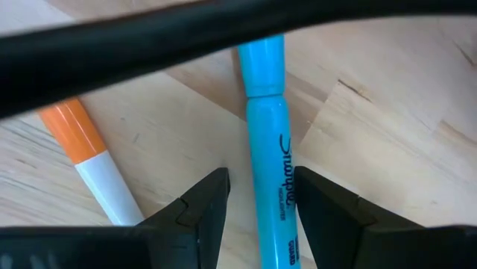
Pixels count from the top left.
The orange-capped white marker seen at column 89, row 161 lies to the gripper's left.
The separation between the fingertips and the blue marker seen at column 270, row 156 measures 0.02 metres.
